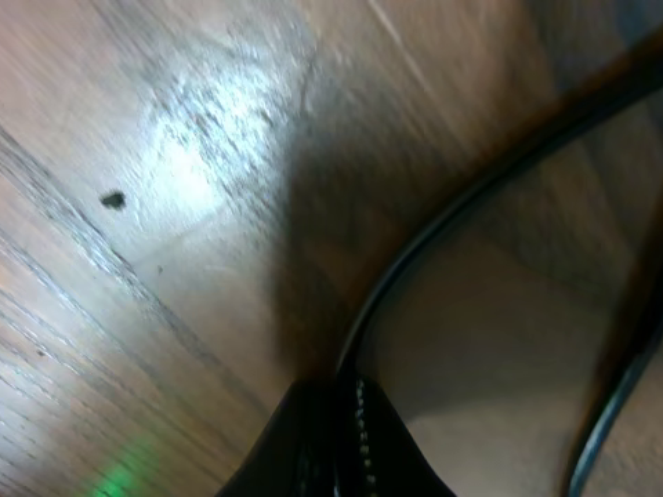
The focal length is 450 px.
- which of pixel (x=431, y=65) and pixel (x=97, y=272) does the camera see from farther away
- pixel (x=97, y=272)
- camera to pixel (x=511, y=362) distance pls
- about 8.7 centimeters
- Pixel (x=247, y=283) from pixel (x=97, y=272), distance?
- about 3.0 centimeters
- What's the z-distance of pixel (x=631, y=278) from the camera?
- about 7.7 centimeters
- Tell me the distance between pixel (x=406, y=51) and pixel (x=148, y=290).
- about 6.4 centimeters
